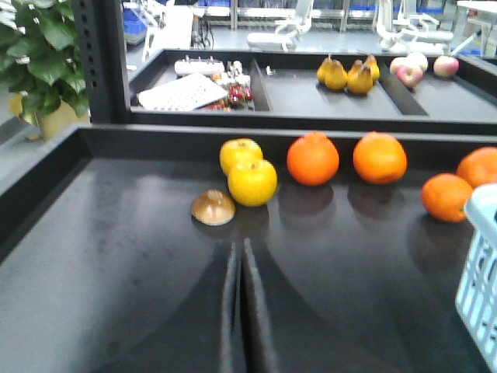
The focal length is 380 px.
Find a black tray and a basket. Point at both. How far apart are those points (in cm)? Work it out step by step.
Black tray: pixel (118, 284), depth ≈ 47.1 cm
Basket: pixel (477, 291), depth ≈ 39.4 cm
Gap in the image plane ≈ 38.9 cm
Depth gap = 47.1 - 39.4 = 7.7 cm
Distance = √(gap in the image plane² + depth gap²) = √(38.9² + 7.7²) = 39.7 cm
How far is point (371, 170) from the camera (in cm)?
67.2
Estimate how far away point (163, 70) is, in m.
1.370
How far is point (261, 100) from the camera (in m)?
1.045
